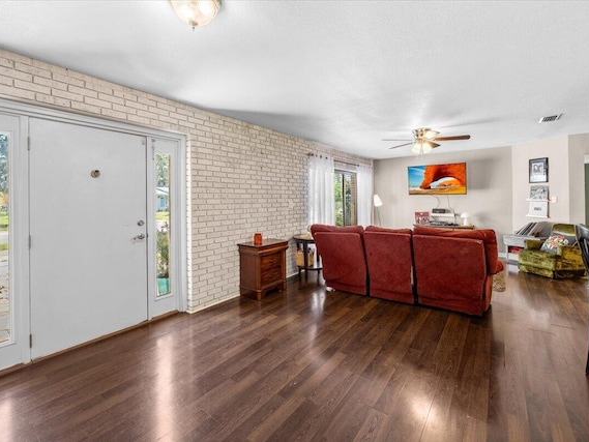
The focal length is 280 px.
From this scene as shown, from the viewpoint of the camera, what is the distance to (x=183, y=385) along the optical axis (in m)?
2.03

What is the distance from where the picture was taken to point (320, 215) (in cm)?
551

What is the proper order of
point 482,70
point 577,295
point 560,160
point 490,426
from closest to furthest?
point 490,426 < point 482,70 < point 577,295 < point 560,160

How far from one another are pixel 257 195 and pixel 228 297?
1523 millimetres

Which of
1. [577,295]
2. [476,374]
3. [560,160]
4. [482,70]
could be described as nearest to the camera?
[476,374]

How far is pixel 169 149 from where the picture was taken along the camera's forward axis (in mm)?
3268

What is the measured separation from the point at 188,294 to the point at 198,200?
3.76 feet

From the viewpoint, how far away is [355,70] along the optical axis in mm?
2472

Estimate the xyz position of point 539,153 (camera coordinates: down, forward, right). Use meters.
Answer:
(-1.28, 5.41, 4.67)

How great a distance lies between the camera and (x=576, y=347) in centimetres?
244

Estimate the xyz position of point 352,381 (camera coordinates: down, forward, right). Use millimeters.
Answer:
(1156, 2044, 416)

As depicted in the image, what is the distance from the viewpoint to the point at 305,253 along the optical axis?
4.82 meters

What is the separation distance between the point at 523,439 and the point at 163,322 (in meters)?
3.13

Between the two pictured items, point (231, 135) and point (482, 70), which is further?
point (231, 135)

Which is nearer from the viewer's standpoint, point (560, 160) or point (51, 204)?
point (51, 204)

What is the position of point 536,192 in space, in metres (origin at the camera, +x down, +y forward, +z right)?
(-0.56, 5.47, 4.66)

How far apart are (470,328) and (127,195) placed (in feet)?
12.2

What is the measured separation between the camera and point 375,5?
1655 mm

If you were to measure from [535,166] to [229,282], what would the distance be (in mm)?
6049

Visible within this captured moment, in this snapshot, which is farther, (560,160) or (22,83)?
(560,160)

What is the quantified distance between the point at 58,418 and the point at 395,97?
3874 millimetres

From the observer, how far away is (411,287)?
135 inches

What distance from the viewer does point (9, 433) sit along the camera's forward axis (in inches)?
63.2
